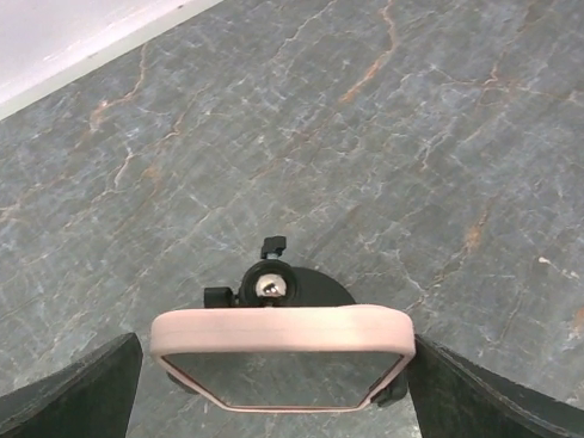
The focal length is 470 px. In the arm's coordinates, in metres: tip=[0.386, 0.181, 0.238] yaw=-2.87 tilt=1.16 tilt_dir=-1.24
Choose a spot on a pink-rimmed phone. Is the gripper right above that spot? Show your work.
Pink-rimmed phone: pixel (364, 328)
Where the gripper would land: (272, 347)
Error right in the picture ≈ 0.029 m
Error up in the picture ≈ 0.002 m
Picture right, in the arm's axes = (cos(yaw), sin(yaw)) = (cos(-2.87), sin(-2.87)) = (-0.963, -0.268)
Picture up, in the arm's axes = (-sin(yaw), cos(yaw)) = (0.268, -0.963)
Move = error right × picture right + error up × picture up = 0.029 × (-0.963, -0.268) + 0.002 × (0.268, -0.963) = (-0.027, -0.010) m
Target = tip + move = (0.386, 0.181) + (-0.027, -0.010) = (0.359, 0.171) m
Distance to move = √((-0.027)² + (-0.010)²) = 0.029 m
Lined up (within 0.02 m)? 0.029 ≥ 0.02, so no
